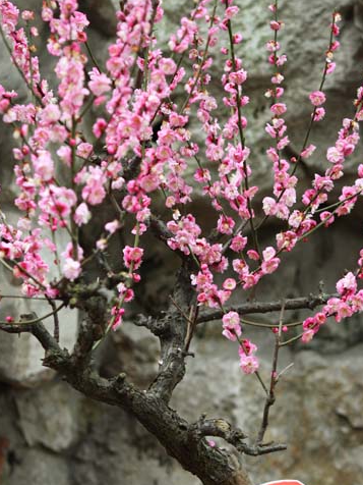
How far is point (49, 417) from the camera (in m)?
3.049
